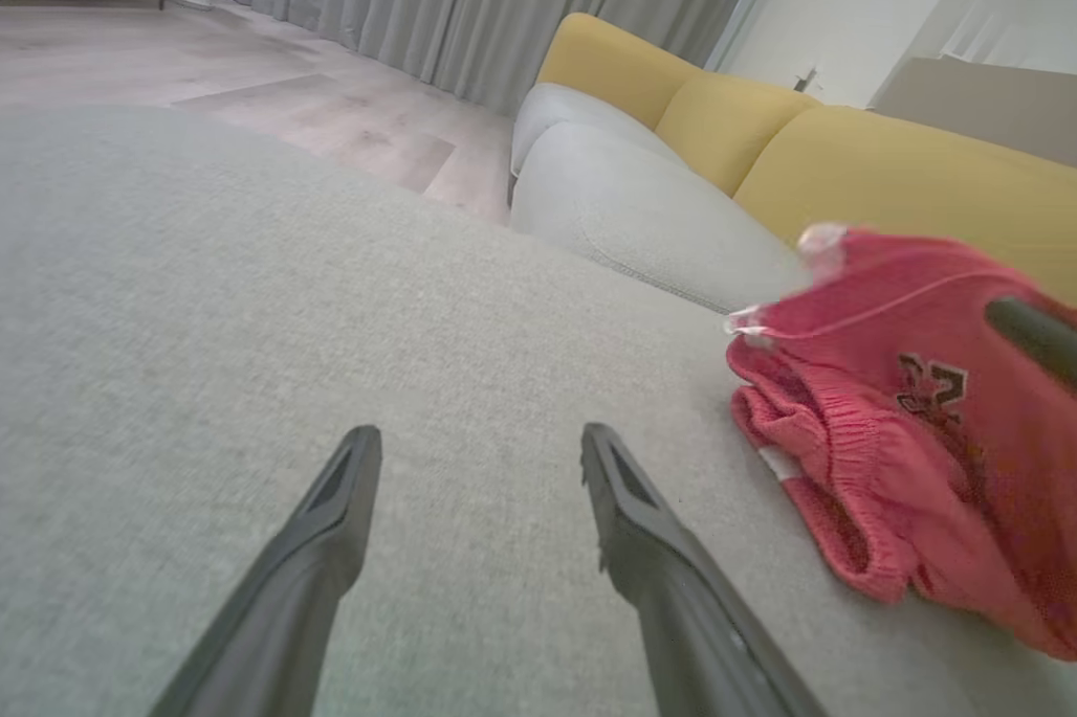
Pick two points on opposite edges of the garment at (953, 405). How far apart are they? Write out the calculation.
True size ≈ 13.9 cm
Opposite edges: (890, 602), (999, 264)
Size in the image = √((999 − 890)² + (602 − 264)²) = 355 px
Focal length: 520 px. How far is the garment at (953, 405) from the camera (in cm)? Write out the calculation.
Distance from the camera = focal length × true size ÷ size in the image = 520 × 13.9 ÷ 355 = 20.4 cm
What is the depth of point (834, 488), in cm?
21.8
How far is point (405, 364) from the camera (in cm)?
21.4
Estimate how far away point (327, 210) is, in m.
0.303
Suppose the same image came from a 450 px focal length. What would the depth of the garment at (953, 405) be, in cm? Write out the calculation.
Distance from the camera = focal length × true size ÷ size in the image = 450 × 13.9 ÷ 355 = 17.6 cm
